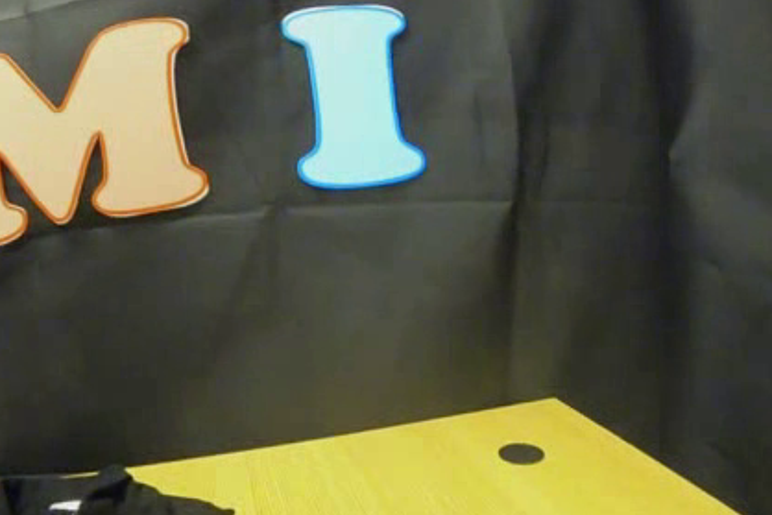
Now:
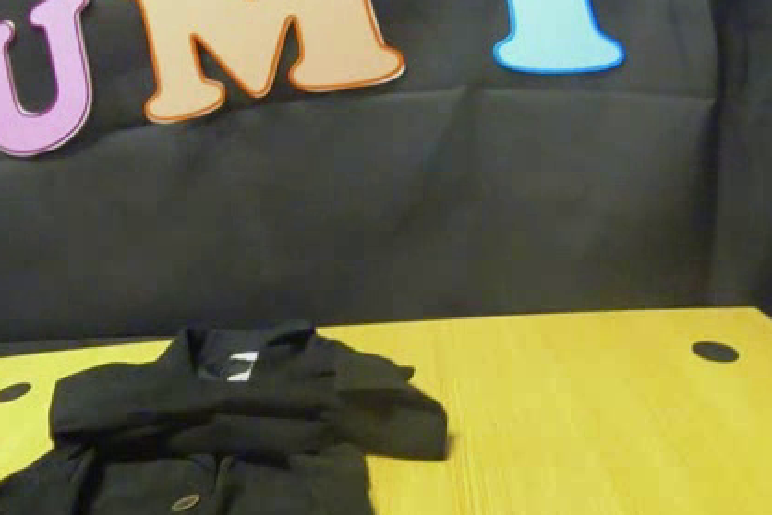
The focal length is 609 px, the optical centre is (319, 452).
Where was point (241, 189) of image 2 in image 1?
[43, 319]
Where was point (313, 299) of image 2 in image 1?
[118, 430]
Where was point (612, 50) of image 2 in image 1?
[413, 158]
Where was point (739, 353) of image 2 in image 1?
[544, 451]
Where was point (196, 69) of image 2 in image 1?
out of view
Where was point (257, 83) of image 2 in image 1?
[60, 209]
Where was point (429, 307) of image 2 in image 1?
[238, 438]
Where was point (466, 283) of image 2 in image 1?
[268, 405]
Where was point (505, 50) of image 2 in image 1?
[309, 165]
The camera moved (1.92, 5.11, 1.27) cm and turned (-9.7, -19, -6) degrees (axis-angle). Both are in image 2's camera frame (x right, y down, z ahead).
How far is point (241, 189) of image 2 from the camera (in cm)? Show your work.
In image 1: (43, 319)
Lens distortion: too large to triangulate
Estimated depth ~ 74.8 cm
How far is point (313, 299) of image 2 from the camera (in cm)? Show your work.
In image 1: (118, 430)
Lens distortion: too large to triangulate
Estimated depth ~ 81.9 cm
